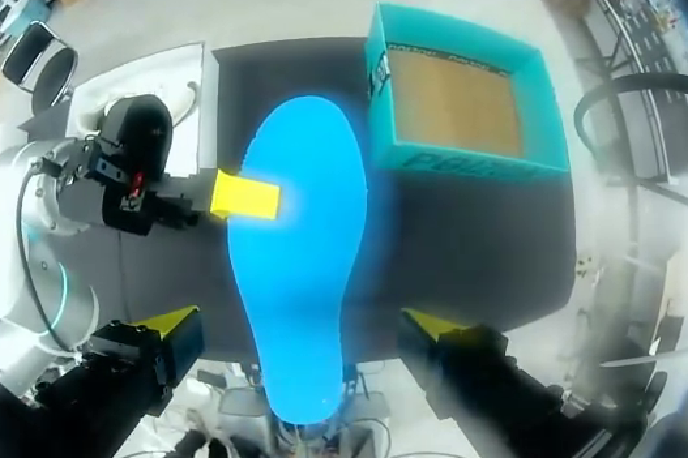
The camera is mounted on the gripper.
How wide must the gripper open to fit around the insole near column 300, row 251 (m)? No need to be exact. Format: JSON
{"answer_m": 0.08}
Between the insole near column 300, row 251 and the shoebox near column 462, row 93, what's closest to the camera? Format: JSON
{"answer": "insole"}
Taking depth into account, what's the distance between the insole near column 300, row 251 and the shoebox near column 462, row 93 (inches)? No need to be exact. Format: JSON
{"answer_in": 23}
